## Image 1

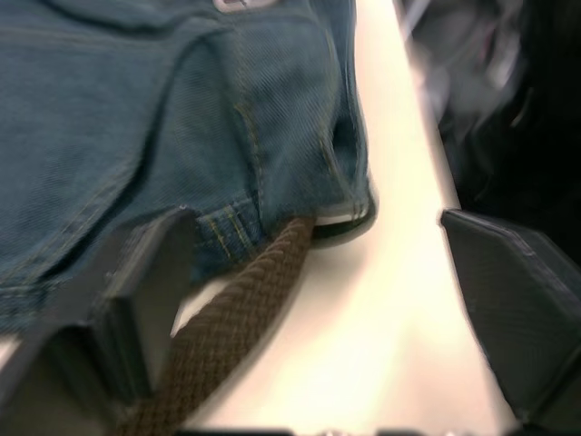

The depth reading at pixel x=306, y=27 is 154 millimeters.
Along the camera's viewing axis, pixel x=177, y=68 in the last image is 174 millimeters out.
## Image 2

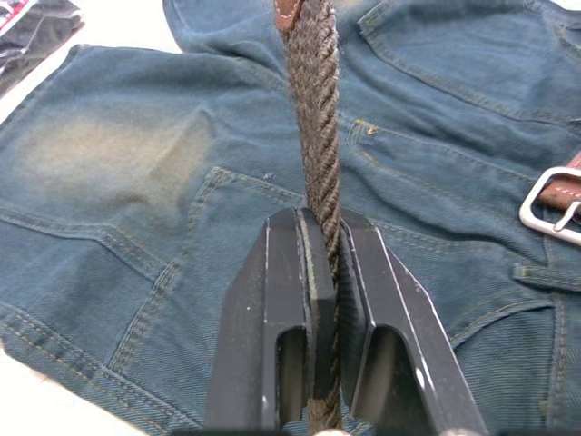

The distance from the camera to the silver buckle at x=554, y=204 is 227 millimeters.
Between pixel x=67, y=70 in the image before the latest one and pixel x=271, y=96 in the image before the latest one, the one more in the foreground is pixel x=271, y=96 in the image before the latest one.
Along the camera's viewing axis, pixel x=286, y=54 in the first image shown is 146 millimeters out.
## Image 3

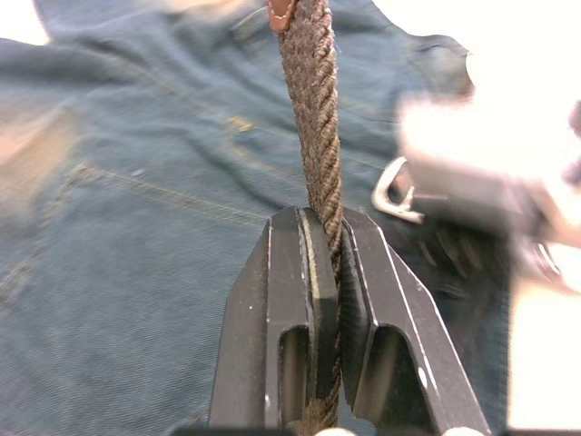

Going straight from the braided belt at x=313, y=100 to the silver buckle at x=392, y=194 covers 194 millimeters.
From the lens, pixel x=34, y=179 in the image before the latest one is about 343 millimeters away.
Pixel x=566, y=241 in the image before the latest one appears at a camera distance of 216 millimeters.
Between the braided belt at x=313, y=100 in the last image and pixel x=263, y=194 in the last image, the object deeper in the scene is pixel x=263, y=194 in the last image.
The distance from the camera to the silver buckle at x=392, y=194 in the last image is 263 millimeters.
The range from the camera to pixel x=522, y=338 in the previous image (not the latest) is 192 millimeters.
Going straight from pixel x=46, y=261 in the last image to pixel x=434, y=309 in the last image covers 254 millimeters.
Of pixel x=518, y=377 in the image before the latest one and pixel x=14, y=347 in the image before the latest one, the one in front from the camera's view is pixel x=518, y=377 in the image before the latest one.
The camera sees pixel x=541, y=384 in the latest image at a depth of 203 millimeters.
